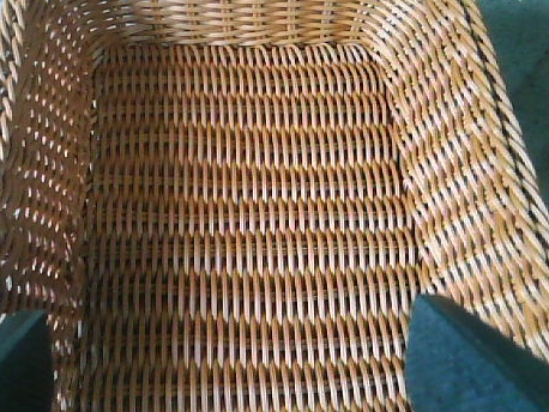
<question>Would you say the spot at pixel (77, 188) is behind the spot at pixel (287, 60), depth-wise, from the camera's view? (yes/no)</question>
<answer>no</answer>
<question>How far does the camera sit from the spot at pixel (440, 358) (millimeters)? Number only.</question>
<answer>99</answer>
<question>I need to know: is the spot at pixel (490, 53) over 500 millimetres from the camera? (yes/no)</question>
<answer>no</answer>
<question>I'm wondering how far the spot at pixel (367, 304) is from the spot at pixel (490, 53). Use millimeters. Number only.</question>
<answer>139</answer>
